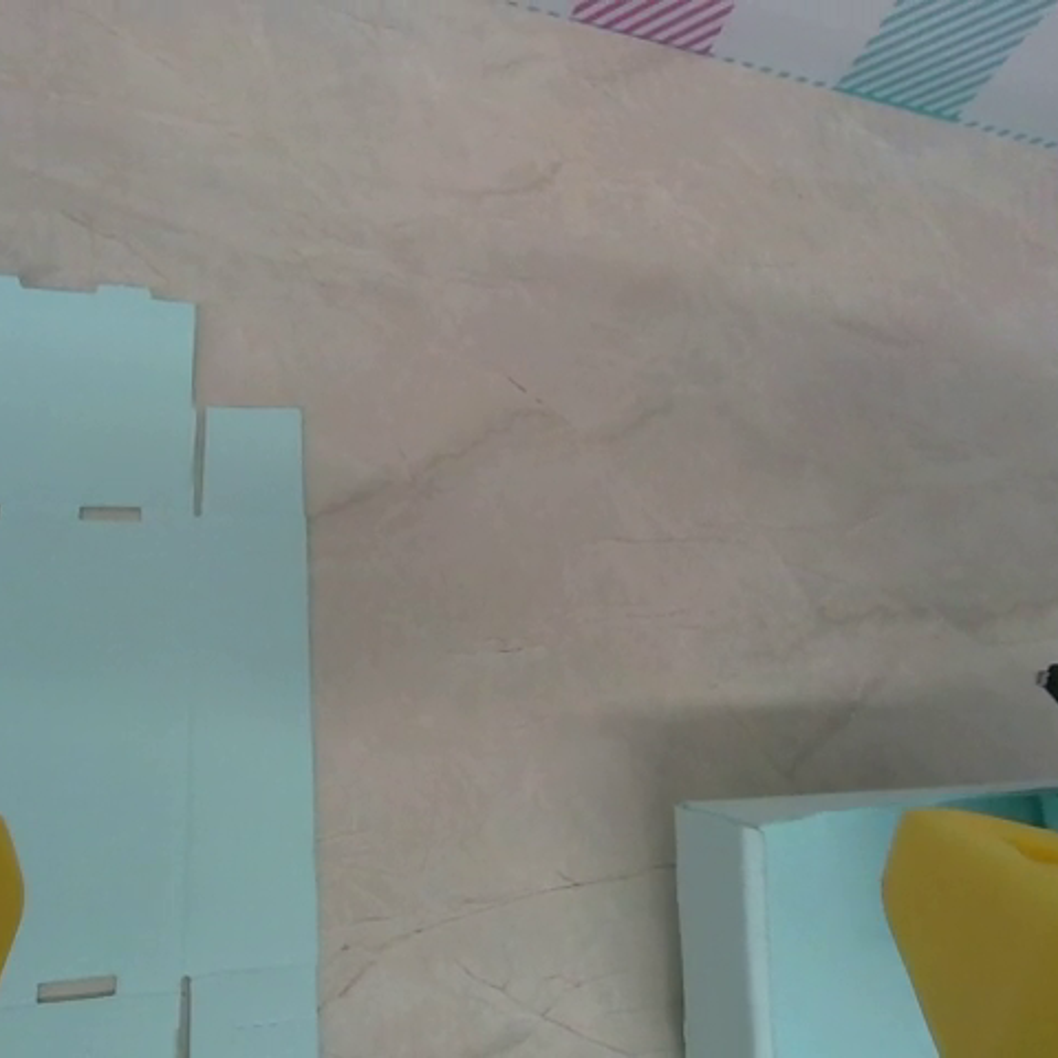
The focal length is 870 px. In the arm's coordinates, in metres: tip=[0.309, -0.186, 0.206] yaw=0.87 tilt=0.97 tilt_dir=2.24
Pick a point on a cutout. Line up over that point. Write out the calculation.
Cutout: at (71, 990)
Spot straight below the gripper: (273, 942)
Offset right in the picture ≈ -0.054 m
Offset up in the picture ≈ -0.012 m
Picture right, in the arm's axes = (cos(yaw), sin(yaw)) = (cos(0.87), sin(0.87)) = (0.645, 0.764)
Picture up, in the arm's axes = (-sin(yaw), cos(yaw)) = (-0.764, 0.645)
Move = offset right * picture right + offset up * picture up = -0.054 * (0.645, 0.764) + (-0.012) * (-0.764, 0.645) = (-0.026, -0.049) m
Goal = tip + move = (0.309, -0.186) + (-0.026, -0.049) = (0.283, -0.235) m
Distance to move = sqrt((-0.026)^2 + (-0.049)^2) = 0.055 m
Lined up before the move (within 0.02 m)? 0.055 >= 0.02, so no
